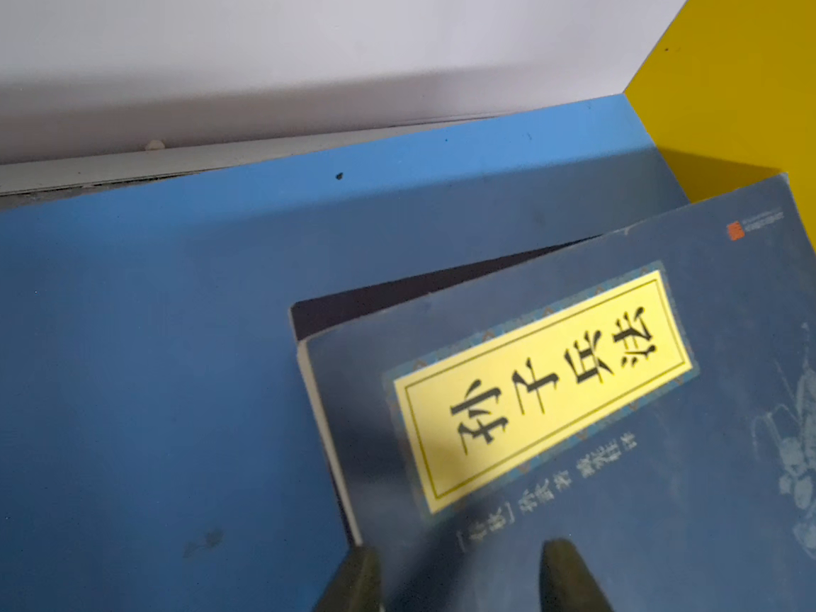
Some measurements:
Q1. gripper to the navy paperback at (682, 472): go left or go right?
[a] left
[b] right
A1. b

